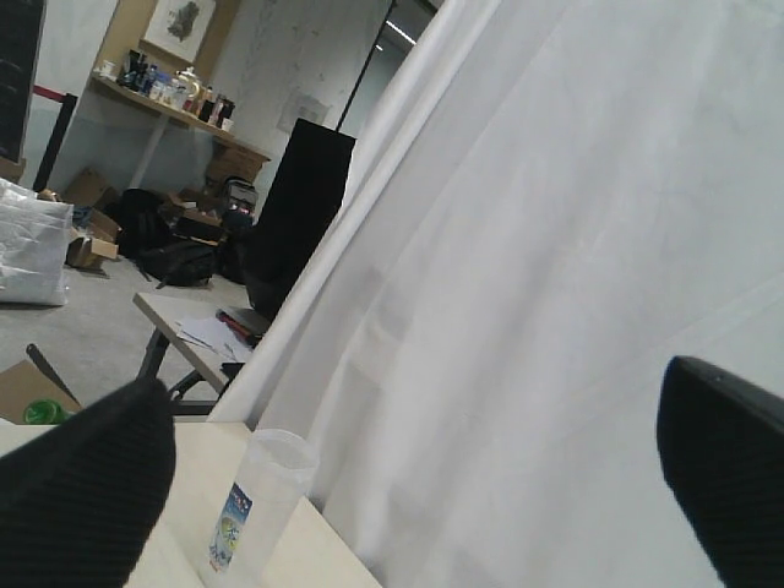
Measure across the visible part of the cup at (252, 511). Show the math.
True span ≈ 7.3 cm
Opposite edges: (226, 500), (286, 525)
Apparent span = √((286 − 226)² + (525 − 500)²) = 65 px
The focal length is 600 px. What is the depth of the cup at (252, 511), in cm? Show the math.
Distance from the camera = focal length × true span / apparent span = 600 × 7.3 / 65 = 67.4 cm
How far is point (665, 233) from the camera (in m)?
0.700
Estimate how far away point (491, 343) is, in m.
0.789
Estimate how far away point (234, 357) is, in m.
1.343
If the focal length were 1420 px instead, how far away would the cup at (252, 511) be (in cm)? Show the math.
Distance from the camera = focal length × true span / apparent span = 1420 × 7.3 / 65 = 159.5 cm
